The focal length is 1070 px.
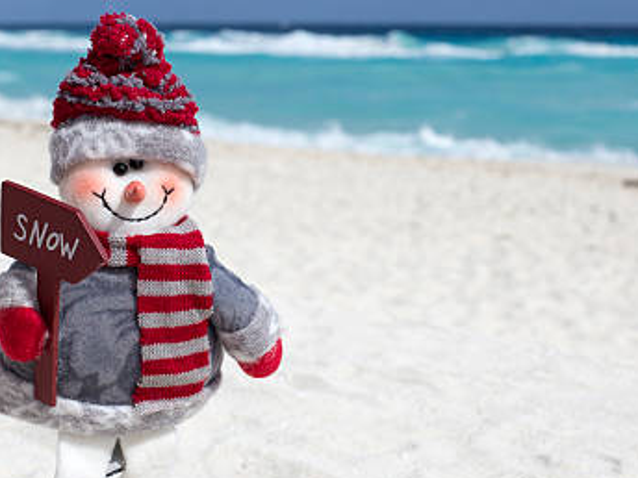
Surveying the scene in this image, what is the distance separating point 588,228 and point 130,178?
734cm

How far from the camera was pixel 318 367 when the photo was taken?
462cm

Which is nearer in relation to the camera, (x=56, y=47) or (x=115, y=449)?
(x=115, y=449)

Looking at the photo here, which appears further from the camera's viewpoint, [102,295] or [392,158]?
[392,158]

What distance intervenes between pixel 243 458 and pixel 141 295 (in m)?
1.64

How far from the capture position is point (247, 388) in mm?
4272

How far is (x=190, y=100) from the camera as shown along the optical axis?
2166 millimetres

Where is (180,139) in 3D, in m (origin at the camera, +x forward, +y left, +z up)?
(2.10, 0.27, 0.20)

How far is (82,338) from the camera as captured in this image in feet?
6.77

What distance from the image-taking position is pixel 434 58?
3446 cm

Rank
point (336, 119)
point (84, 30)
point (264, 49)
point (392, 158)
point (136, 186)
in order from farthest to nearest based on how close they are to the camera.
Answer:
point (84, 30) > point (264, 49) > point (336, 119) > point (392, 158) > point (136, 186)

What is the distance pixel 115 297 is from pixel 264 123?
1602cm

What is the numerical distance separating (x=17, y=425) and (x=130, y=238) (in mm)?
1833

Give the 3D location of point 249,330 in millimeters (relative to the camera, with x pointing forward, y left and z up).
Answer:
(2188, 143, -189)

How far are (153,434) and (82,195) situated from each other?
0.54 meters

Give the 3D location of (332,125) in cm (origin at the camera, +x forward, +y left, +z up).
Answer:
(1775, -22, 187)

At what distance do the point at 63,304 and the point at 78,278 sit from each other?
0.15m

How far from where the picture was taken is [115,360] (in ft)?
6.81

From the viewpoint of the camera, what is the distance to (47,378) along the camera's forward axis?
2020 millimetres

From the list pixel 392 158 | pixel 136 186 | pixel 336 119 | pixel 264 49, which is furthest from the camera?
pixel 264 49

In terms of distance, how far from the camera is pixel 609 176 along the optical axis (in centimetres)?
1244

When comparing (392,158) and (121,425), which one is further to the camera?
(392,158)

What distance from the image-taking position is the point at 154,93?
6.89 feet
